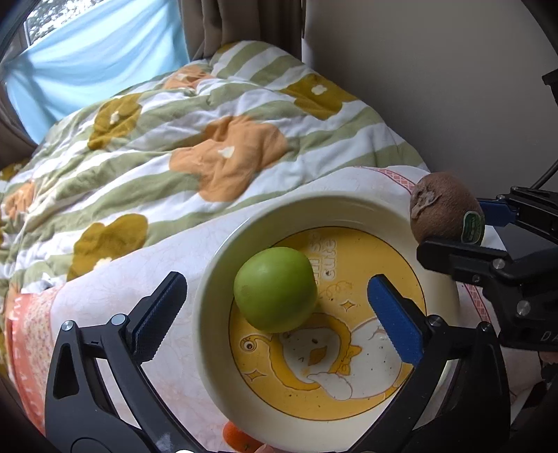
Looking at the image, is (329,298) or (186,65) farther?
(186,65)

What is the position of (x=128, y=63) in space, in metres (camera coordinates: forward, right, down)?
(0.722, -0.810, -0.807)

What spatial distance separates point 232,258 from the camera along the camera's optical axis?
144 millimetres

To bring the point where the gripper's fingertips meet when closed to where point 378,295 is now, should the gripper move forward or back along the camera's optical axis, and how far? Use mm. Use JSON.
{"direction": "back", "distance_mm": 36}

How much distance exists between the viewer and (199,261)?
0.561ft

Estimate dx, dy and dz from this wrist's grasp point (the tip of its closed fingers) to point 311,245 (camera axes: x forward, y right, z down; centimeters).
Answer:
(4.0, 2.7, -0.8)

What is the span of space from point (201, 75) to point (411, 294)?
3.120 ft

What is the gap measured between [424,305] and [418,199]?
10.6 cm

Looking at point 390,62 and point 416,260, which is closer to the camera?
point 416,260

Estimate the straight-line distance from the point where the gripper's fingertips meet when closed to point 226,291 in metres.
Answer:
0.043

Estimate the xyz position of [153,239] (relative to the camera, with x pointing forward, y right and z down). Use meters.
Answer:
(0.353, -0.234, 0.051)

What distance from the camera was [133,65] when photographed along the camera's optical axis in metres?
0.747

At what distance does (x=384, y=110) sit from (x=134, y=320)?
944 mm

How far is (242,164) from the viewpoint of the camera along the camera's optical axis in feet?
1.474

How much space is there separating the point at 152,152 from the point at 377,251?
1.843 ft

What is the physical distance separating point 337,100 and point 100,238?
715 millimetres

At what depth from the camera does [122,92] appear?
2.226 ft

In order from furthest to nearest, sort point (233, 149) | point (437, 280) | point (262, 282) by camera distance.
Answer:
1. point (233, 149)
2. point (437, 280)
3. point (262, 282)

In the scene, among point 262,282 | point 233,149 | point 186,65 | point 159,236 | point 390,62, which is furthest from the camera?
point 186,65

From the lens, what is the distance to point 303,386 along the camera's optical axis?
0.115 meters

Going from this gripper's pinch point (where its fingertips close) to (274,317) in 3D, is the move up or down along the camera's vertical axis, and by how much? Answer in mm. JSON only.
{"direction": "down", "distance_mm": 21}

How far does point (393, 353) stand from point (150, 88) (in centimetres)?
106.0

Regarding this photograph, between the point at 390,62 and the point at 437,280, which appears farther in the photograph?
the point at 390,62

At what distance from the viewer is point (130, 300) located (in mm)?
145

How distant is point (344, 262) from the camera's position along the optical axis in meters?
0.165

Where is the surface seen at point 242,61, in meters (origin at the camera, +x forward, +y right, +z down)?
(0.683, -0.142, -0.596)

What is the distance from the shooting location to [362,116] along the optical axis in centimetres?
49.9
